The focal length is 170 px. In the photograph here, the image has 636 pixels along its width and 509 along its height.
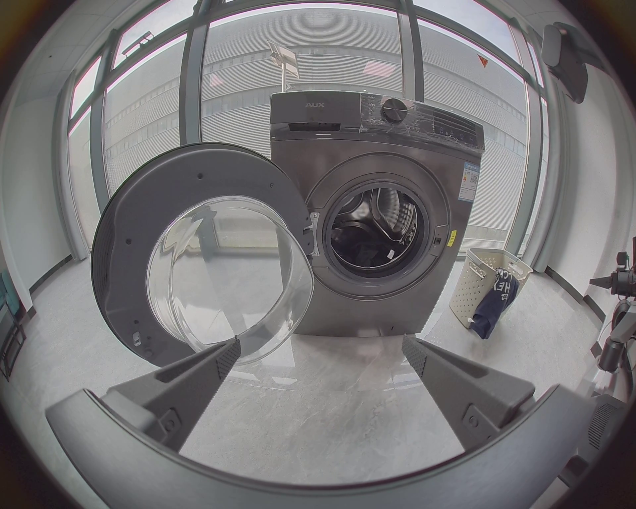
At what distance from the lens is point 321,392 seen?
492mm

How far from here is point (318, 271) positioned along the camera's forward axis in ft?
1.79

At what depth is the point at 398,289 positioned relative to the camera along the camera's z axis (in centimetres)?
56.2

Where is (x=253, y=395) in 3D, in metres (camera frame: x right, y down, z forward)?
(-0.219, 0.487, 0.465)

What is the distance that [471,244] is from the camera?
134.5cm

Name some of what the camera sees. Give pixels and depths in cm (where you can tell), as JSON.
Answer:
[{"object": "open door", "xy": [198, 259]}, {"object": "machine", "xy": [384, 219], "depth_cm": 73.7}]

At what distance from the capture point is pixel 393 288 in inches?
22.01

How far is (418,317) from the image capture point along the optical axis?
624mm

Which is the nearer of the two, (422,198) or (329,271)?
(422,198)

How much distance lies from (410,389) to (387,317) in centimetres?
29.2

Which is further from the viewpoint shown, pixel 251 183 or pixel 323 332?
pixel 323 332

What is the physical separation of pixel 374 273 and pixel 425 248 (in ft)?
0.62

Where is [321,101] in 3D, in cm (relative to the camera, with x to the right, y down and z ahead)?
(0.9, -34.4, 31.1)

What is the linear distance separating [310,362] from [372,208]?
0.68 metres

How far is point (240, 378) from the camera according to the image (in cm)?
51.3

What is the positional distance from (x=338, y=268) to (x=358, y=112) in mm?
429

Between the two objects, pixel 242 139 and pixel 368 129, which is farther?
pixel 242 139

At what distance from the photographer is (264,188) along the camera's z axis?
289 mm
